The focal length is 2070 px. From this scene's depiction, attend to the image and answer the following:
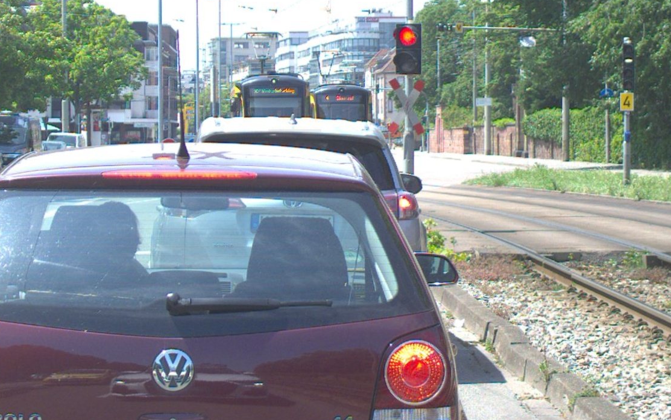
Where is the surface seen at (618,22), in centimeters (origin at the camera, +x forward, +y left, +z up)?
(6882, -941, 617)

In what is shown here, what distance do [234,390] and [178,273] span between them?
12.9 inches

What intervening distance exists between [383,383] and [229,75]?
63291 millimetres

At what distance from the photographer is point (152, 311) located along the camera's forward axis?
582 centimetres

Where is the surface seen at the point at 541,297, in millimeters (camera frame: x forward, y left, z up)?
(20224, -2000, -840)

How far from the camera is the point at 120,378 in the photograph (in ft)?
17.1

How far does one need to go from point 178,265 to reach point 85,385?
38cm

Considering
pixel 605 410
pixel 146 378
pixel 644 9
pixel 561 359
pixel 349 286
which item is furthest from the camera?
pixel 644 9

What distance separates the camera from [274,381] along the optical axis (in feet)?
17.2

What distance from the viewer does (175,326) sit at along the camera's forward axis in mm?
5186

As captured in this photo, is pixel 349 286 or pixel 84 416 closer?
pixel 84 416

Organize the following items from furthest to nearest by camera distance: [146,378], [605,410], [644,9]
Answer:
[644,9] → [605,410] → [146,378]

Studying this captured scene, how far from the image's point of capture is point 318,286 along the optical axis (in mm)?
5642

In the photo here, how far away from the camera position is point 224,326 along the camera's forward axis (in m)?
5.25

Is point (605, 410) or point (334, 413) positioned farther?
point (605, 410)

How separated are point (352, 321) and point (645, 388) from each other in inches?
299

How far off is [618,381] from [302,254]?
739 centimetres

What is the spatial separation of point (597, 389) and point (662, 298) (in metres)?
8.30

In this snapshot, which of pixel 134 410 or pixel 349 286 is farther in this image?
pixel 349 286

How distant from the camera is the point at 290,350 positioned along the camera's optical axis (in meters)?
5.28

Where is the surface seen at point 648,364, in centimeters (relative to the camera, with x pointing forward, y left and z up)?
(1411, -212, -104)

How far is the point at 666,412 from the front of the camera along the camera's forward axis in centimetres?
1165

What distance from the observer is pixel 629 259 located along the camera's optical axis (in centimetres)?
2438
